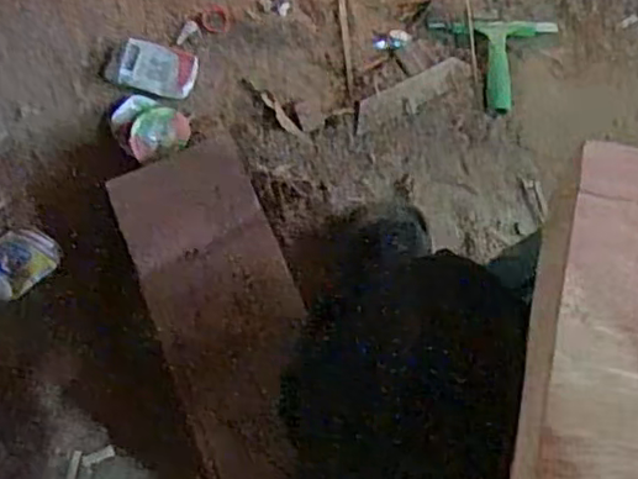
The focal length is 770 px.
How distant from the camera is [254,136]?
0.852 m

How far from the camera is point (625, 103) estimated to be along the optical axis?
90.8 cm

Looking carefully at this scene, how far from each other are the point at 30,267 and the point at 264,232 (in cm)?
25.0

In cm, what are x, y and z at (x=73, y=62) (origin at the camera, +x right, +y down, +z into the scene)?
(-29.8, -21.5, 92.7)

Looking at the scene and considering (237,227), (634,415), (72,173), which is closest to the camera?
(634,415)

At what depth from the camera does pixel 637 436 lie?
0.248 metres

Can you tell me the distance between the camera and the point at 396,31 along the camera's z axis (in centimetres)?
93.2

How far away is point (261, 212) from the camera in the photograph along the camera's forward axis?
2.665ft

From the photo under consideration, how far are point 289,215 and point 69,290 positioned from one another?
0.832ft

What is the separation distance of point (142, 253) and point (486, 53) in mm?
471

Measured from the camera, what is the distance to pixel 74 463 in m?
0.739

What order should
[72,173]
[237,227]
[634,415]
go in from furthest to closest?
[72,173] → [237,227] → [634,415]

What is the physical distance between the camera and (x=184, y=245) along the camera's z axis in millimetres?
760

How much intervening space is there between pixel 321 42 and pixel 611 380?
2.436 ft

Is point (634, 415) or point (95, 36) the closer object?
point (634, 415)

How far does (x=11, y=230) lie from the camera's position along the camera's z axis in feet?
2.678

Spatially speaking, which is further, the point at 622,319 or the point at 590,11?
the point at 590,11

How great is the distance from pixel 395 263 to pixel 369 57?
258 millimetres

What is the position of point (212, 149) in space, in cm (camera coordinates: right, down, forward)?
(-11.4, -9.6, 82.1)

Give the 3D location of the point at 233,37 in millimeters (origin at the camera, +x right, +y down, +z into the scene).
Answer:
(-103, -245, 931)

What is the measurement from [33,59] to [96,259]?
269 millimetres

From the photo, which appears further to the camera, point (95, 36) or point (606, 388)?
point (95, 36)

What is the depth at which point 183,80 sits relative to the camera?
90.0 cm
